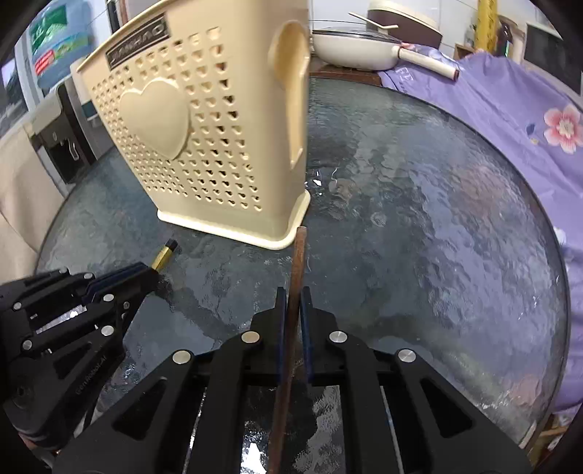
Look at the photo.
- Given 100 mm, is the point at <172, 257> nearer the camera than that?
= nope
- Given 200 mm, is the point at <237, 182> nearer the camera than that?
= yep
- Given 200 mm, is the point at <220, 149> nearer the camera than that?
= yep
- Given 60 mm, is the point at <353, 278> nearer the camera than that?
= nope
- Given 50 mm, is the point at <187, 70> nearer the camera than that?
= nope
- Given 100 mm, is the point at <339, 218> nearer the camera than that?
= nope
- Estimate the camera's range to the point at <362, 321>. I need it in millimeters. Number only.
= 122
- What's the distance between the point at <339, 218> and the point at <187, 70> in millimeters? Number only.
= 143
